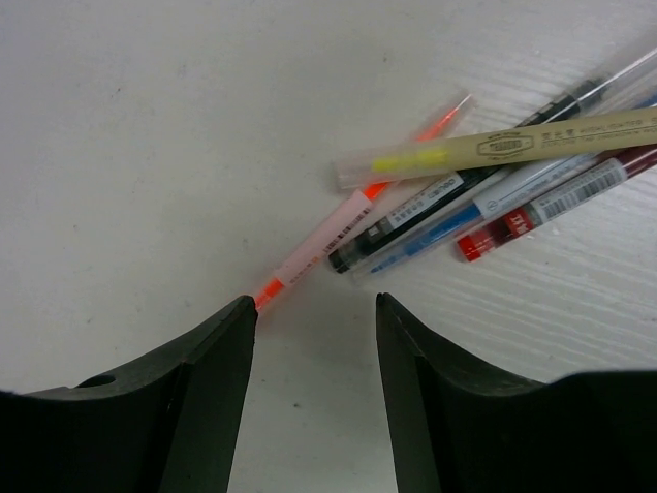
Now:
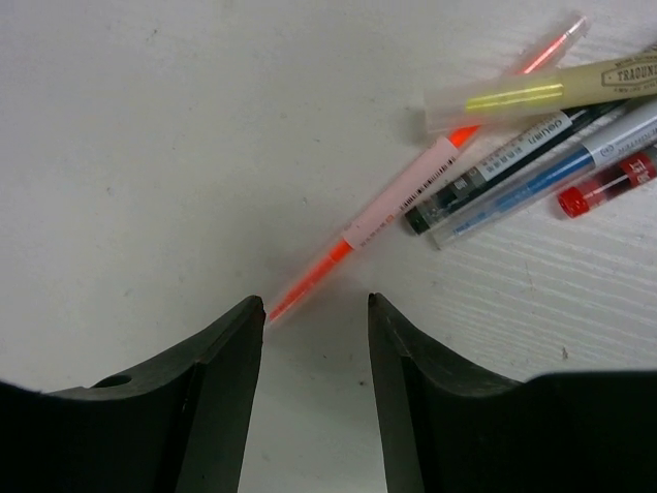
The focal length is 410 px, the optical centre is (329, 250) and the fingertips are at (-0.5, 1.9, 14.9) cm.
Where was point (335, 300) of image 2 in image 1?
[270, 331]
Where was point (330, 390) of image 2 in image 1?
[269, 410]
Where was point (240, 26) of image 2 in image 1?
[192, 89]
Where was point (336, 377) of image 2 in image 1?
[274, 399]
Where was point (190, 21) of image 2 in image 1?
[149, 83]
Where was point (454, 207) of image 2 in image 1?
[369, 250]
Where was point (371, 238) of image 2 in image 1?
[299, 276]
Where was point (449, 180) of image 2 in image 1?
[366, 227]
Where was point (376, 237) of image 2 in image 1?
[304, 275]
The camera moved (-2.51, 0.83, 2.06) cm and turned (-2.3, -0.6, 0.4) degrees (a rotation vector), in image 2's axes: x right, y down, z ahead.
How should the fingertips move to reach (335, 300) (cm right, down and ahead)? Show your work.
In image 1: (270, 331)
Lens distortion: small
Corrected for the turn = (270, 331) rotated by (2.3, 0.6, -0.4) degrees = (275, 314)
Disparity in x = 275 - 335 = -60 px
Pixels from centre = 275 - 329 = -54 px
Depth = (focal length * move right - pixels from centre * move ahead) / disparity = (410 * (-2.51) - (-54) * 2.06) / (-60) = (-1029.1 - (-111.24)) / (-60) = -917.86 / (-60) = 15.3 cm
Right of the camera = (x - centre x) * depth / focal length = (335 - 329) * 15.3 / 410 = 0.2 cm
Down from the camera = (y - centre y) * depth / focal length = (300 - 250) * 15.3 / 410 = 1.9 cm
Offset = (right, down, depth) - fingertips = (0.2, 1.9, 15.3) - (-0.5, 1.9, 14.9) = (0.7, 0.0, 0.4) cm
Is that point where the fingertips would close? yes
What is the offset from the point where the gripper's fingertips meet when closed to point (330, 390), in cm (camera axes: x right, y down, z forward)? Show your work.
In image 1: (269, 410)
Lens distortion: small
Corrected for the turn = (269, 410) rotated by (2.3, 0.6, -0.4) degrees = (275, 391)
Disparity in x = 275 - 330 = -55 px
Pixels from centre = 275 - 329 = -54 px
Depth = (focal length * move right - pixels from centre * move ahead) / disparity = (410 * (-2.51) - (-54) * 2.06) / (-55) = (-1029.1 - (-111.24)) / (-55) = -917.86 / (-55) = 16.7 cm
Right of the camera = (x - centre x) * depth / focal length = (330 - 329) * 16.7 / 410 = 0.0 cm
Down from the camera = (y - centre y) * depth / focal length = (390 - 250) * 16.7 / 410 = 5.7 cm
Offset = (right, down, depth) - fingertips = (0.0, 5.7, 16.7) - (-0.5, 1.9, 14.9) = (0.5, 3.8, 1.8) cm
Is that point where the fingertips would close? no
